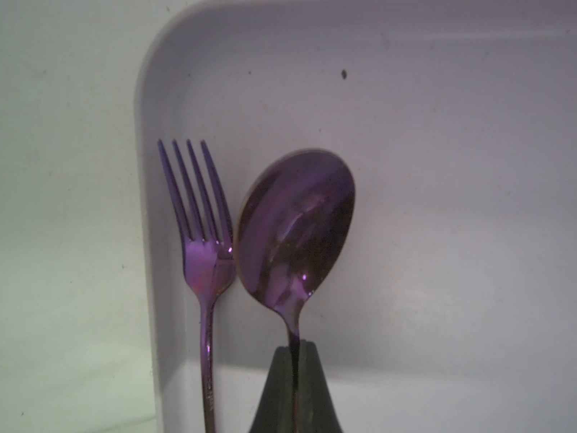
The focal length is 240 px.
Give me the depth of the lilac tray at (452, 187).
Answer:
Close to 3.5 in.
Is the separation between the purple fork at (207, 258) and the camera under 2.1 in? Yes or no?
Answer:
No.
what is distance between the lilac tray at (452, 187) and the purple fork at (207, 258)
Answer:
It comes to 3.6 in.
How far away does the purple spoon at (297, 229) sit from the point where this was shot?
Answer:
It's about 3.3 in away.
